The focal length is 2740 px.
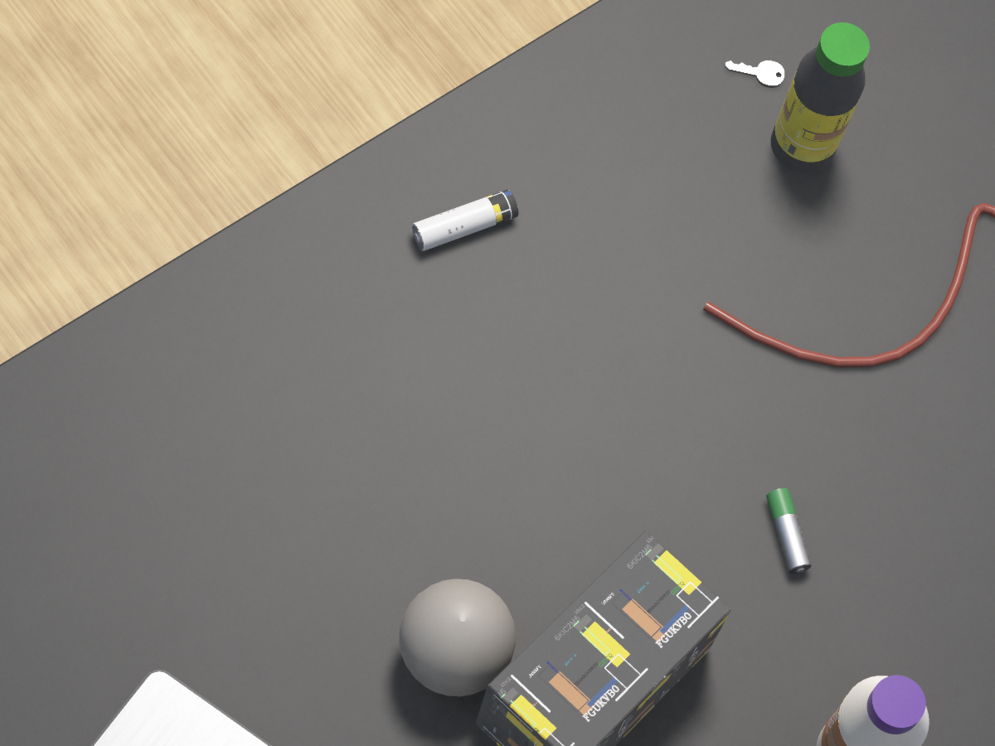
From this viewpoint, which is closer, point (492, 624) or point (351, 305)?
point (492, 624)

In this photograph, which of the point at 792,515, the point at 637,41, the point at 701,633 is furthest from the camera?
the point at 637,41

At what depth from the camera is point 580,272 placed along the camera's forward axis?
5.584ft

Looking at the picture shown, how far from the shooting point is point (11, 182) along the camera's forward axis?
242.0cm

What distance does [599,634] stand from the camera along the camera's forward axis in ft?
5.010

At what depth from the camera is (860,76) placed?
1662 mm

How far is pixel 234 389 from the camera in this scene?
1646 mm

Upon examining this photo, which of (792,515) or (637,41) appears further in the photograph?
(637,41)

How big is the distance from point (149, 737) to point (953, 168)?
0.633 metres

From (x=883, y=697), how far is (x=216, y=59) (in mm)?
1191

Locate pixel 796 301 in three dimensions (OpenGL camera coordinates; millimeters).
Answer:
(187, 45, -1709)

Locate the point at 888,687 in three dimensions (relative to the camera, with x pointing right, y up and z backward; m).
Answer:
(0.215, -0.173, -1.502)

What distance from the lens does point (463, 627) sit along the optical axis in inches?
60.22

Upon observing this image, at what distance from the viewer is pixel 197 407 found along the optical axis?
1.639 metres

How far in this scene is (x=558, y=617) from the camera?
1529 millimetres

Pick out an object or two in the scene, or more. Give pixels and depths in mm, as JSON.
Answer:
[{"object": "bottle", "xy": [821, 99], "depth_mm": 1666}, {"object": "battery", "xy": [788, 530], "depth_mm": 1630}]

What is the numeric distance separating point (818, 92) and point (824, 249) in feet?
0.368

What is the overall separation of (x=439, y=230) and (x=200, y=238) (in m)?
0.767
